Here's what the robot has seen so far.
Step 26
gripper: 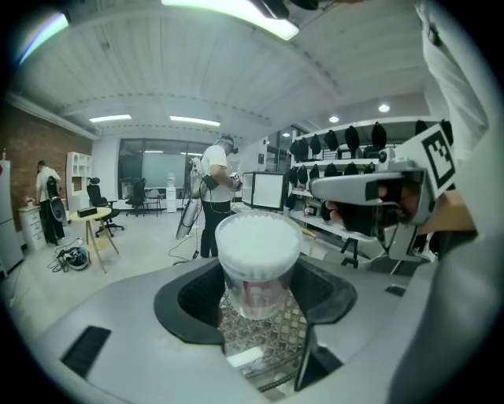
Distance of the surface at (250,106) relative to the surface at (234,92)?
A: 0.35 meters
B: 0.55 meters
B
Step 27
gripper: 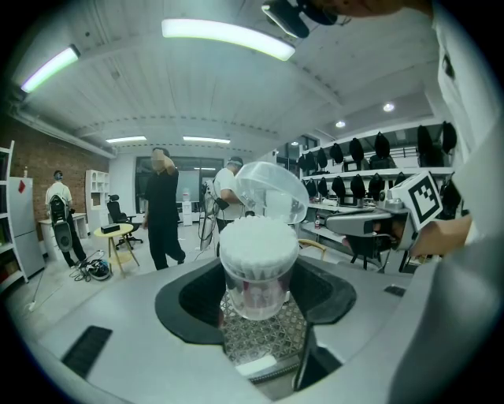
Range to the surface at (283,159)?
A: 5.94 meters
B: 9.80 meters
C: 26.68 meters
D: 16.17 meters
A
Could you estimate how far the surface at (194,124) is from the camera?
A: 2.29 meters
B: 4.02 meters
A
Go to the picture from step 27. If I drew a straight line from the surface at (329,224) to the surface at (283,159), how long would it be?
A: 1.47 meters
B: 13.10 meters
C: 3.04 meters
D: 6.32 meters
D
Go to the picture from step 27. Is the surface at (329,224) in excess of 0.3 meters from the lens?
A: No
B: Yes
A
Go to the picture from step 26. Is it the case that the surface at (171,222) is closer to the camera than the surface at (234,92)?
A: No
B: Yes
A
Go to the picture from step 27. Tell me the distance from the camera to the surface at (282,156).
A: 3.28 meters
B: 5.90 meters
B
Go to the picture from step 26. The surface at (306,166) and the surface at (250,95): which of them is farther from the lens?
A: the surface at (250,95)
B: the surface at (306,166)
A
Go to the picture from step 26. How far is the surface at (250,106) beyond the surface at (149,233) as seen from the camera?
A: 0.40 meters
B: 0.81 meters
A
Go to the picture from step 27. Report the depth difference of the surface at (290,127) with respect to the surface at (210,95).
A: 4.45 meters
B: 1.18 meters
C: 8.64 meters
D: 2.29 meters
B
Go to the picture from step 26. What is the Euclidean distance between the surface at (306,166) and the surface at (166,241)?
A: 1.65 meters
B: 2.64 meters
B
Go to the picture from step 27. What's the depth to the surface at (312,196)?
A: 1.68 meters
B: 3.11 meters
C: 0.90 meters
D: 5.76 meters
A
